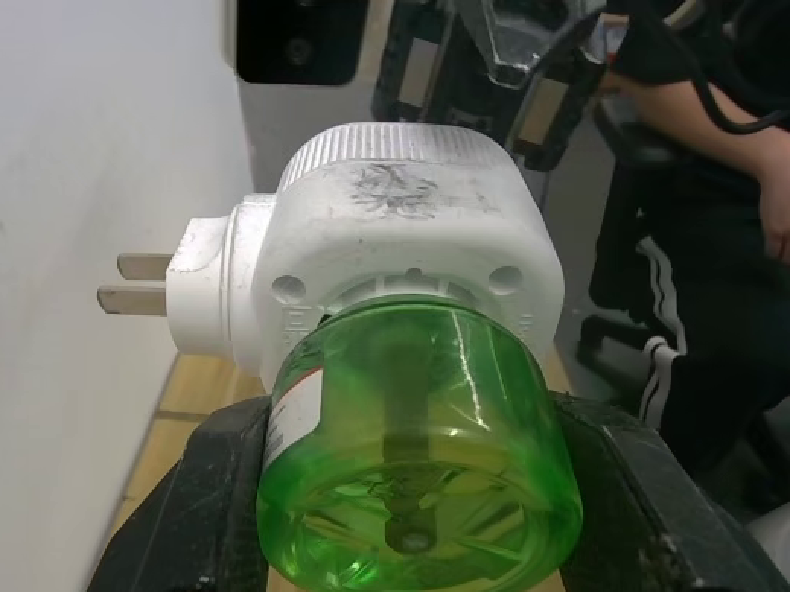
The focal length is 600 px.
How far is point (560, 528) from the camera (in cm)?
7.3
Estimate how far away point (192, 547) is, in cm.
6.0
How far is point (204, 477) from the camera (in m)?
0.069
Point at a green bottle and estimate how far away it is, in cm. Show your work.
Position in the image: (417, 495)
Opposite edges: (265, 455), (567, 455)
Size in pixels = 567 - 265 = 302 px
Physical size ≈ 3.8 cm
Depth = focal length · physical size / size in pixels = 600 · 3.8 / 302 = 7.5 cm
